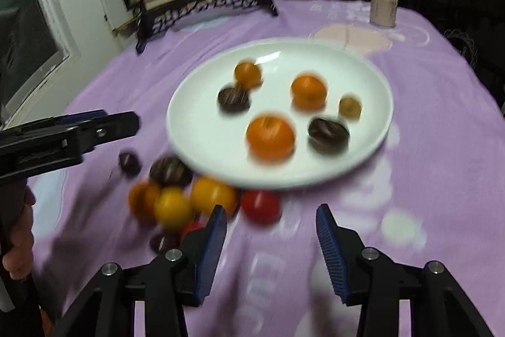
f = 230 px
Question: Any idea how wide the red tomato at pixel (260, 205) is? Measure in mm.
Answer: 31

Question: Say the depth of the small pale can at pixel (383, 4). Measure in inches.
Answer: 15.6

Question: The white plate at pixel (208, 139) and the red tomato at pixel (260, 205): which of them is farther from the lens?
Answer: white plate

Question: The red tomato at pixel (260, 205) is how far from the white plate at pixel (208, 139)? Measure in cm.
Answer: 11.0

